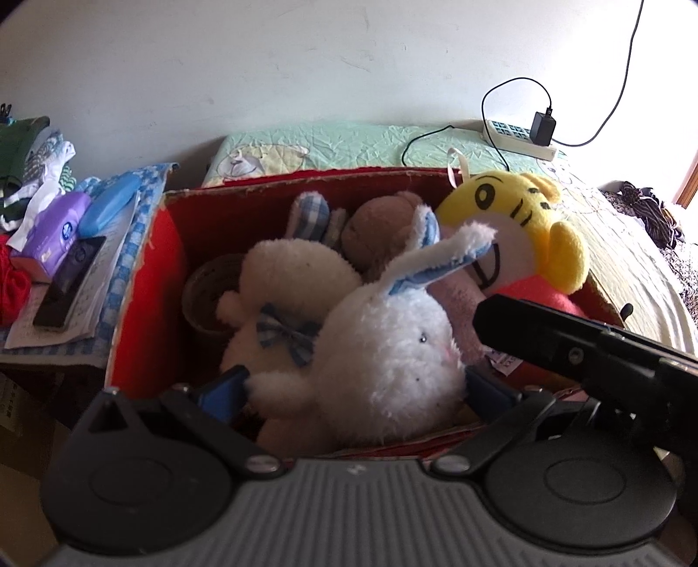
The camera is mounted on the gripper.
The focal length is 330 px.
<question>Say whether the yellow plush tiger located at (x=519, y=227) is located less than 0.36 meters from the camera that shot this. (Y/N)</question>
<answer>Y.</answer>
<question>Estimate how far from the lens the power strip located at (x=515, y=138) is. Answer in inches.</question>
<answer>Close to 22.1 inches.</answer>
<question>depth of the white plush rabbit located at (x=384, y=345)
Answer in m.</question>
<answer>Estimated at 0.118 meters.</answer>
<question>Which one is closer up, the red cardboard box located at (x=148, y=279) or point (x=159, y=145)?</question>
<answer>the red cardboard box located at (x=148, y=279)</answer>
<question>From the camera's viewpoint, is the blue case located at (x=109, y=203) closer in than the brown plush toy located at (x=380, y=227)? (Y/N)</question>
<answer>N.</answer>
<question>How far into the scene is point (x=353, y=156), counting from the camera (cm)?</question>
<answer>The camera is 50.3 centimeters from point (x=353, y=156).</answer>
